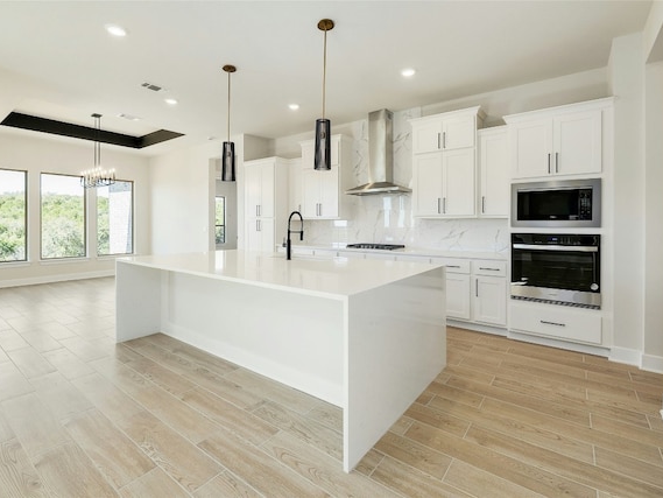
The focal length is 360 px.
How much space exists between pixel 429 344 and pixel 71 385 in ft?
8.51

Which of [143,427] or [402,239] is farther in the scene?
[402,239]

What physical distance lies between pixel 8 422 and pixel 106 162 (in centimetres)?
694

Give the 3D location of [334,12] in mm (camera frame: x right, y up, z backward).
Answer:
(22, 1760, -2647)

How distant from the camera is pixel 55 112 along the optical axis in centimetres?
554

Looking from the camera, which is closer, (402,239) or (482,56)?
(482,56)

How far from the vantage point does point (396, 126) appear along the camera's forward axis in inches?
195

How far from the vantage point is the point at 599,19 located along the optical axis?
2.81m

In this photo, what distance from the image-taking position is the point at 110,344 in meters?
3.35

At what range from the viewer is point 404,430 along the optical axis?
2050 mm

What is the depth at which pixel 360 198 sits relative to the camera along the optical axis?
5441mm

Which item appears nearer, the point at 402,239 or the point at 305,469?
the point at 305,469

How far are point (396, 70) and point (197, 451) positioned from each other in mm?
3658

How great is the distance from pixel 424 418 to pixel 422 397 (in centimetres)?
26

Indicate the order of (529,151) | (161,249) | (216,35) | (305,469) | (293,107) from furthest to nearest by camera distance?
(161,249)
(293,107)
(529,151)
(216,35)
(305,469)

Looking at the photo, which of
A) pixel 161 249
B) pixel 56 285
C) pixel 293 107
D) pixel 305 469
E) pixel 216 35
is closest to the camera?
pixel 305 469

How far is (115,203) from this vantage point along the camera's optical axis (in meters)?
7.87

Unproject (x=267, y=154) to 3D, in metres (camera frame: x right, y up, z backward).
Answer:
(-1.20, 1.76, -6.59)

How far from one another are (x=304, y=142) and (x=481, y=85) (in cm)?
252

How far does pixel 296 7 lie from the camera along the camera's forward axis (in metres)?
2.59

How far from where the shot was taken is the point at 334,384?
2.36 metres

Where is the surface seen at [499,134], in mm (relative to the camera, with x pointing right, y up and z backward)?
(1809, 1236, -3915)

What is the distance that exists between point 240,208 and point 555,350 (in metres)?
5.04
